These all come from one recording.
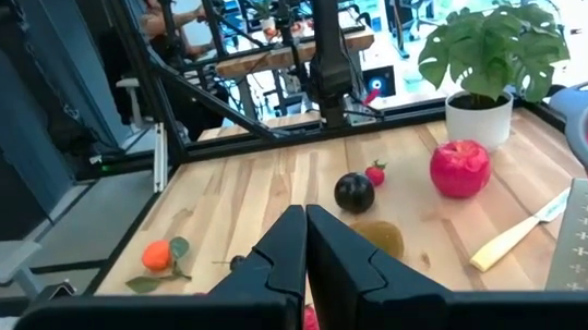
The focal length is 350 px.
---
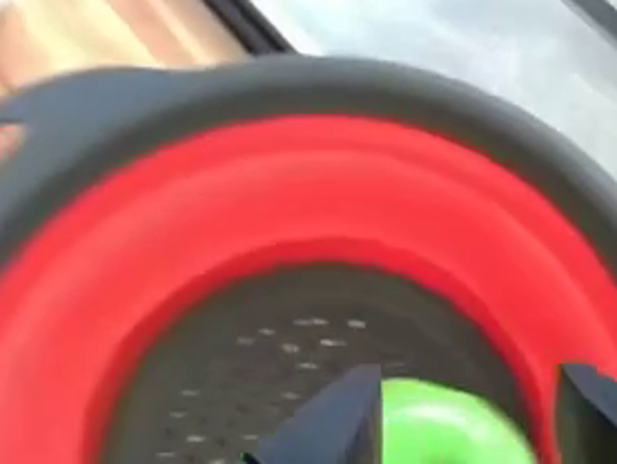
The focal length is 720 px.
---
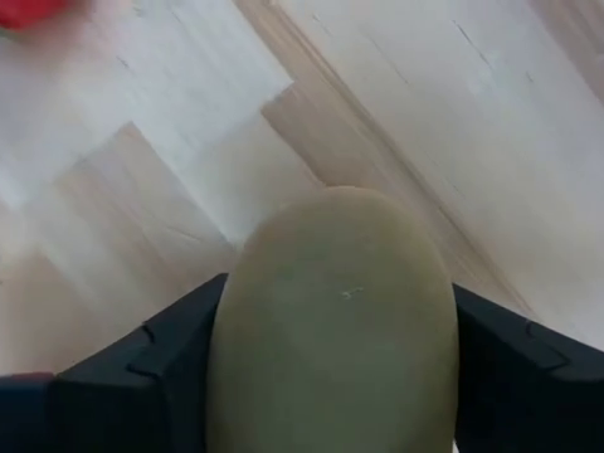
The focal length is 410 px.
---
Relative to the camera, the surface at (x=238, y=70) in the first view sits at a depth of 176.7 centimeters.
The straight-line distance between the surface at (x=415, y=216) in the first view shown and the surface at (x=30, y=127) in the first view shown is 286.9 centimeters.
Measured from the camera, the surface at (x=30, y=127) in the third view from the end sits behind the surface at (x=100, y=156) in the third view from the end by 160.9 centimeters.
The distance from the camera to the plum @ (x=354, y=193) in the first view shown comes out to 50.8 centimeters.
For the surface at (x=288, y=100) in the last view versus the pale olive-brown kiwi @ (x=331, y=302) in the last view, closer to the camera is the pale olive-brown kiwi @ (x=331, y=302) in the last view.
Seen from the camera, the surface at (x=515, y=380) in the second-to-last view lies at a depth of 22.8 centimeters.
